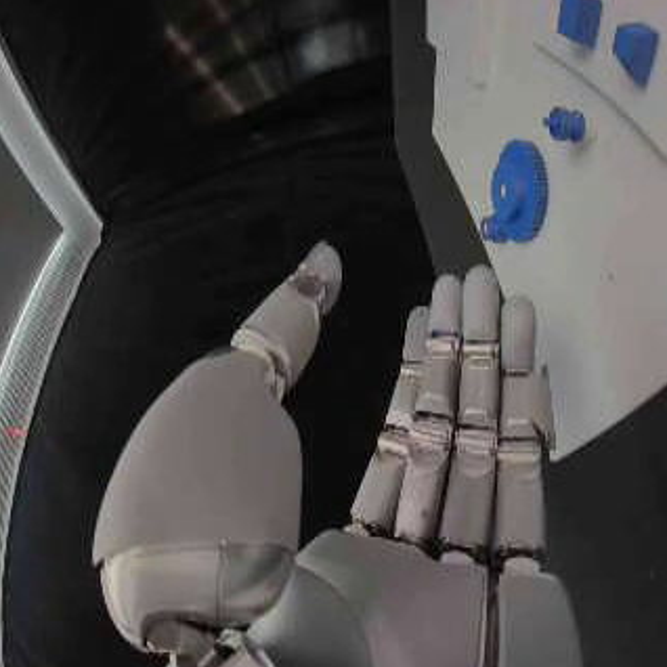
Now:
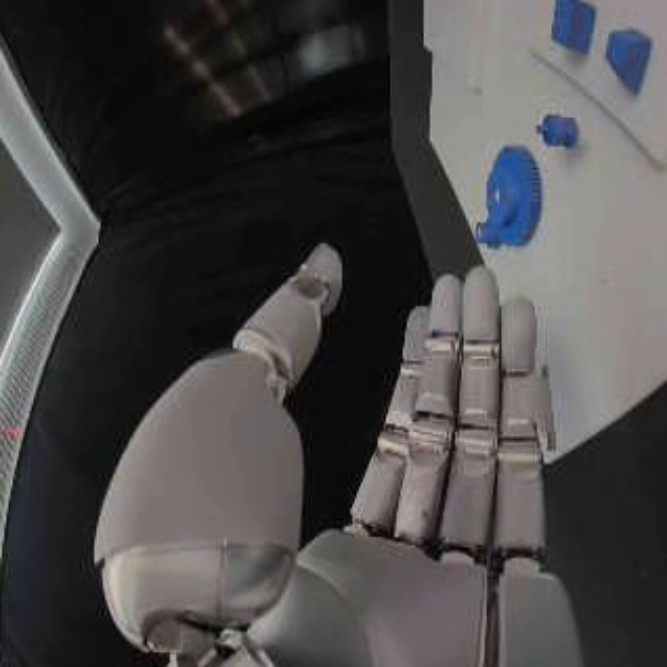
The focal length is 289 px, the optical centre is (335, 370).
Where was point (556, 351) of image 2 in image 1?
[560, 349]
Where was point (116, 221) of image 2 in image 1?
[118, 220]
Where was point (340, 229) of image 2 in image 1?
[341, 228]
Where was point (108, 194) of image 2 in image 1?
[109, 193]
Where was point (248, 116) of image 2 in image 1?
[249, 114]
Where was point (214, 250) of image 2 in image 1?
[216, 249]
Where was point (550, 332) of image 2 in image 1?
[556, 330]
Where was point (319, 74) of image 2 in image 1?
[321, 71]
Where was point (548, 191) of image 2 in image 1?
[555, 186]
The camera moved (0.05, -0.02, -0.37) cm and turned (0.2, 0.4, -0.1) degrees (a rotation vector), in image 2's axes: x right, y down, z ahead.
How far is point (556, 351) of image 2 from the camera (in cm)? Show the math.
Same point in image 1: (560, 349)
Lens distortion: too large to triangulate
Depth by eye ~ 15.3 cm
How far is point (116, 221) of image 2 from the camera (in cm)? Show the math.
Same point in image 1: (118, 220)
Lens distortion: too large to triangulate
Depth by eye ~ 122.5 cm
